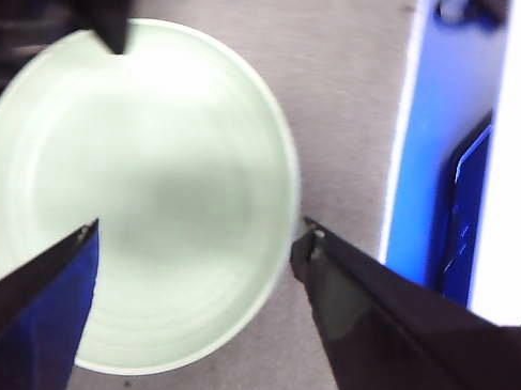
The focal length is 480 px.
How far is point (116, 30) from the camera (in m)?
0.260
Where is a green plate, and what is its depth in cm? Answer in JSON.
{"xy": [139, 202], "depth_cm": 30.4}
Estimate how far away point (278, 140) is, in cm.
26.7
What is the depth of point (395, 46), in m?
0.320
